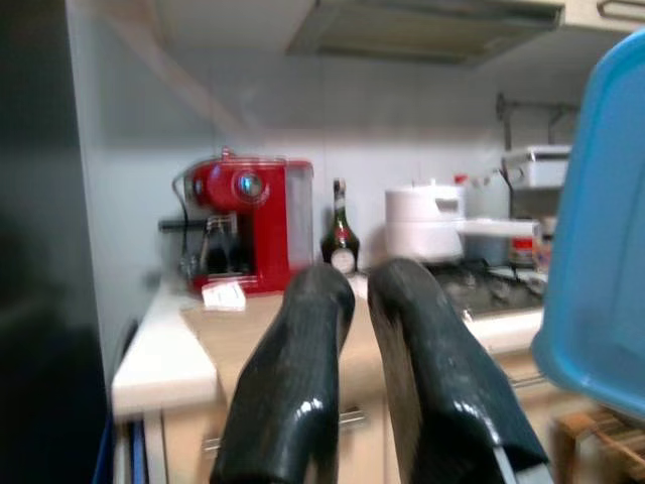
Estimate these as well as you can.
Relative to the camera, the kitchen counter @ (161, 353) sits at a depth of 52.0 cm.
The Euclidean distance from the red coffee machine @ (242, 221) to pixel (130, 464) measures 44.9 cm.
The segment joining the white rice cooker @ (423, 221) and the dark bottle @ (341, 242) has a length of 18.3 cm.
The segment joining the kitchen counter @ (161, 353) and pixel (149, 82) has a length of 59.7 cm.
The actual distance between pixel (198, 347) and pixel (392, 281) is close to 49.9 cm.
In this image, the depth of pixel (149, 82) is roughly 84.9 cm.
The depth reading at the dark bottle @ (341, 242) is 90.1 cm.
